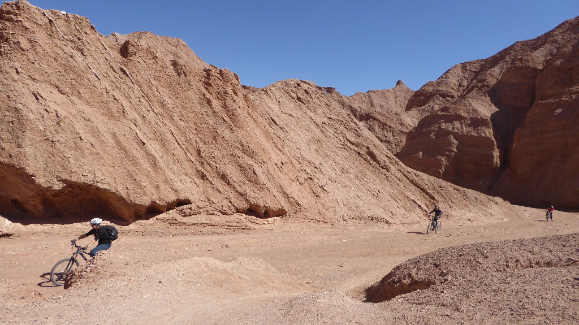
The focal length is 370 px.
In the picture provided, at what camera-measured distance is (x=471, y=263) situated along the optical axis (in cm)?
634

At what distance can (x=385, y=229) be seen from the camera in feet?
55.0

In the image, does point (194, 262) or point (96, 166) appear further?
point (96, 166)

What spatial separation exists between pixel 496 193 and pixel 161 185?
2935 centimetres

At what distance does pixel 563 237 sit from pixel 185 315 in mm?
7705

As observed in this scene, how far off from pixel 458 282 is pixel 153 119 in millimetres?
11775

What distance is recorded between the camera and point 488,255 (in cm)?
649

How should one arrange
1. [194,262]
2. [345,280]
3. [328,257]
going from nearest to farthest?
1. [194,262]
2. [345,280]
3. [328,257]

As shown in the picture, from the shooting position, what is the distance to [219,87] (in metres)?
16.4

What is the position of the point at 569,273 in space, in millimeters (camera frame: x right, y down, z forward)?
(3790, 1499, 5039)

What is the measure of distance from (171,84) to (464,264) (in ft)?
41.9

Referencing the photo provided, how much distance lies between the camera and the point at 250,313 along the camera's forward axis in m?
5.06

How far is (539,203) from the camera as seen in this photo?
92.5 ft

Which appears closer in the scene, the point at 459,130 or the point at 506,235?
the point at 506,235

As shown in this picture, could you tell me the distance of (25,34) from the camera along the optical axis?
11.8 m

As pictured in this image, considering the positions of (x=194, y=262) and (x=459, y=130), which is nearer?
(x=194, y=262)

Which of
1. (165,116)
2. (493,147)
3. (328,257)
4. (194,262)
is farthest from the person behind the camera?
(493,147)

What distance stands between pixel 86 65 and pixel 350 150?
46.9ft

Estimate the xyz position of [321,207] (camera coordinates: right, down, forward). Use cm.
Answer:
(143, 200, 1666)

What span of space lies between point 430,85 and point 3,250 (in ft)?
160

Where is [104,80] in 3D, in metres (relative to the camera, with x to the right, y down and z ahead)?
(-6.47, -2.86, 13.02)

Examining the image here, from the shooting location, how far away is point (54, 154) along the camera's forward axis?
1068cm

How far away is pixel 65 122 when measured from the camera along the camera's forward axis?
11211mm
